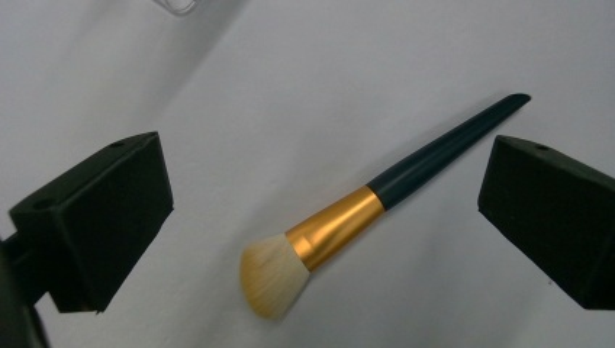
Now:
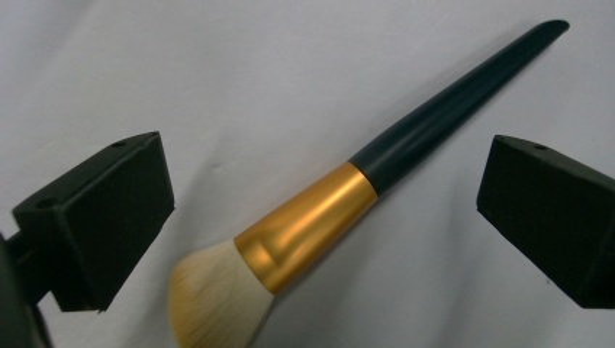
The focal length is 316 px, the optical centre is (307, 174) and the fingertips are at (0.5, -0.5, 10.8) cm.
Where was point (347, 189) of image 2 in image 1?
[364, 203]
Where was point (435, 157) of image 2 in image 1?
[430, 185]
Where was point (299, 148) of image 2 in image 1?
[331, 173]
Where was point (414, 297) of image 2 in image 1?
[410, 286]
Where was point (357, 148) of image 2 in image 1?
[373, 176]
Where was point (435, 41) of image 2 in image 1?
[434, 102]
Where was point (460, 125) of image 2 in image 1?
[449, 163]
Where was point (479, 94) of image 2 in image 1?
[463, 142]
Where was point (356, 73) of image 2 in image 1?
[374, 122]
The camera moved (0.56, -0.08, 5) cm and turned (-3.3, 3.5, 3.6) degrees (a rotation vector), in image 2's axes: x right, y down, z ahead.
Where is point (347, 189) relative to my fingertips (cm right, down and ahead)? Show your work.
In image 1: (364, 203)
Lens distortion: small
With the camera's turn undone = (364, 203) rotated by (3.3, -3.5, -3.6) degrees = (345, 182)
Disparity in y = 182 − 189 = -7 px, too small to triangulate
Depth by eye ≈ 10.2 cm
Right of the camera = (x − centre x) × depth / focal length = (347 − 307) × 10.2 / 316 = 1.3 cm
Down from the camera = (y − centre y) × depth / focal length = (189 − 174) × 10.2 / 316 = 0.5 cm
Offset = (right, down, depth) − fingertips = (1.3, 0.5, 10.2) − (0.5, -0.5, 10.8) = (0.8, 1.0, -0.6) cm
Would closing now pinch that exact spot? yes
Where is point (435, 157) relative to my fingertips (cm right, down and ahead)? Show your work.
In image 1: (430, 185)
Lens distortion: small
With the camera's turn undone = (430, 185) rotated by (3.3, -3.5, -3.6) degrees = (408, 160)
Disparity in x = 408 − 435 = -27 px
Pixels from centre = 408 − 307 = 101 px
Depth = (focal length × move right − pixels from centre × move ahead) / disparity = (316 × 0.56 − 101 × 5) / (-27) = (176.96 − 505) / (-27) = -328.04 / (-27) = 12.1 cm
Right of the camera = (x − centre x) × depth / focal length = (435 − 307) × 12.1 / 316 = 4.9 cm
Down from the camera = (y − centre y) × depth / focal length = (157 − 174) × 12.1 / 316 = -0.7 cm
Offset = (right, down, depth) − fingertips = (4.9, -0.7, 12.1) − (0.5, -0.5, 10.8) = (4.4, -0.2, 1.3) cm
Would closing now pinch that exact spot? maybe
